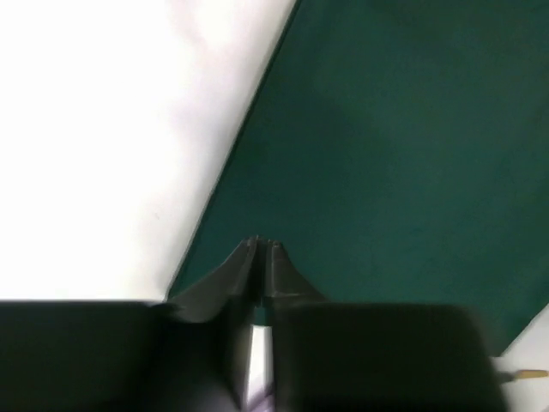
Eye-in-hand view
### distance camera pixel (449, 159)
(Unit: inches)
11.2 inches

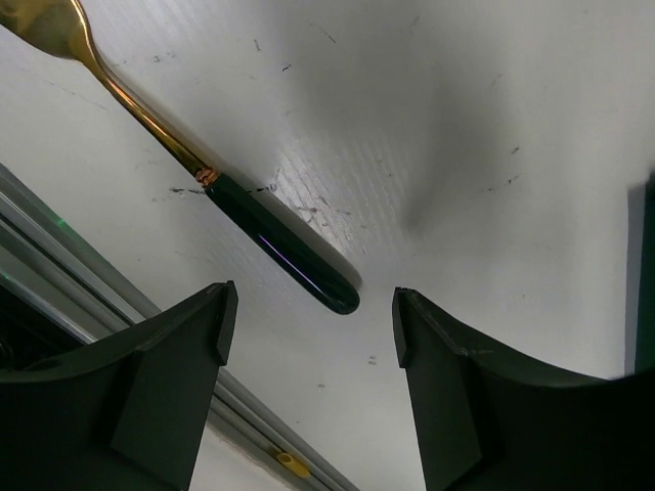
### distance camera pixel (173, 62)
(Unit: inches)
4.8 inches

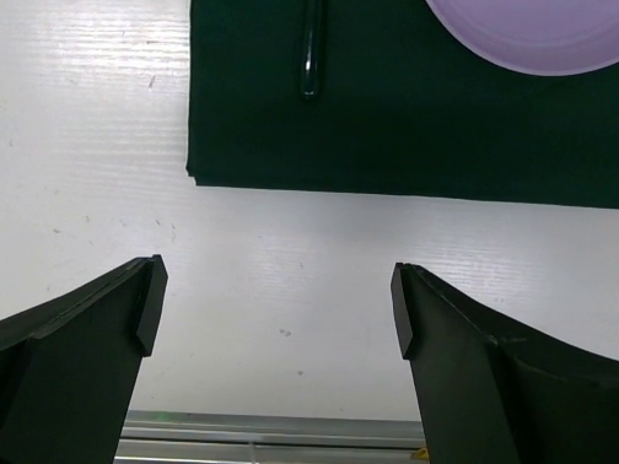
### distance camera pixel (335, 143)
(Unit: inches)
12.9 inches

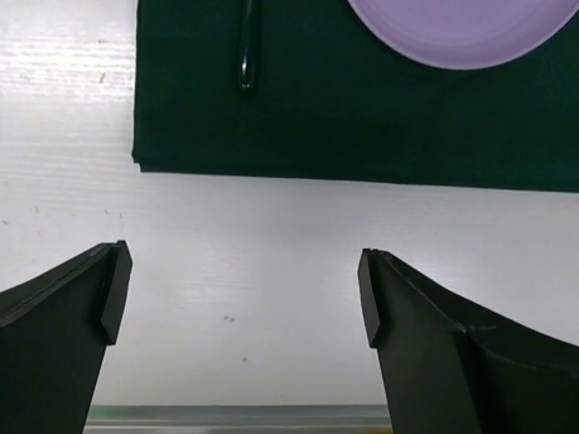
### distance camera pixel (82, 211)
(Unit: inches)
14.5 inches

